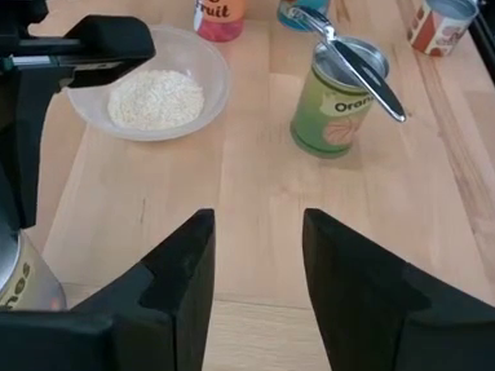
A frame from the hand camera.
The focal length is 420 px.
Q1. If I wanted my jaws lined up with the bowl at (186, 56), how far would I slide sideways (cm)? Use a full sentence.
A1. The off-center distance of the bowl from the gripper centerline is 4.6 centimeters to the left.

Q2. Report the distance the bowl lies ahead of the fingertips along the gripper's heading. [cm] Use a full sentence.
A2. The approach-axis offset between the TCP and the bowl is 36.8 centimeters.

